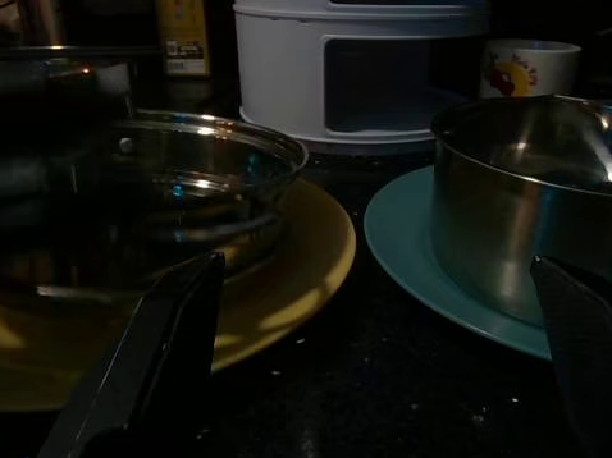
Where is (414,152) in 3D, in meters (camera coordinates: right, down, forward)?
(0.091, -0.065, 0.428)

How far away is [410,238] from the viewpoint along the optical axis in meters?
0.275

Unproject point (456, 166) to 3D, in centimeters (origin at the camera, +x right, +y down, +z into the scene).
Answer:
(6.8, -2.8, 22.8)

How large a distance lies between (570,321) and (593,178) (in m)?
0.223

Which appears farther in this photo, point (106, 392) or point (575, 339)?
point (575, 339)

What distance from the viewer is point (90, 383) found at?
0.073m

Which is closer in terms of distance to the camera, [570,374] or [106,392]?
[106,392]

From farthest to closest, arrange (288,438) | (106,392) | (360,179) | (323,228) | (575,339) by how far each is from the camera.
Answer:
(360,179), (323,228), (288,438), (575,339), (106,392)

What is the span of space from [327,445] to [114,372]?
0.396 feet

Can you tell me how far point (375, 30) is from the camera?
1.236 ft

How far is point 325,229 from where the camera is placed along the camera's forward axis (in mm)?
273

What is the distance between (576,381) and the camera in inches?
3.52

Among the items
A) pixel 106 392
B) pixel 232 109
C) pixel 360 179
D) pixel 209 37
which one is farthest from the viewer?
pixel 209 37

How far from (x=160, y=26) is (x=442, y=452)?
2.204 ft

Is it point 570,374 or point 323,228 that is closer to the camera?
point 570,374

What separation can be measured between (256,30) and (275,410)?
1.081 ft

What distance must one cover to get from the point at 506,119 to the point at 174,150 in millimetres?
194

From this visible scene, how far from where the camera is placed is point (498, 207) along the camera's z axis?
0.211 metres

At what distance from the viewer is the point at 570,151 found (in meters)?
0.286

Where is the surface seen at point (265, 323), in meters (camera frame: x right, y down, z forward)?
(-0.016, 0.037, 0.210)

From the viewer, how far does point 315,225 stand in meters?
0.277

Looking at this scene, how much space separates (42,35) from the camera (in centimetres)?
64.5

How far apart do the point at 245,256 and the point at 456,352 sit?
0.099 meters
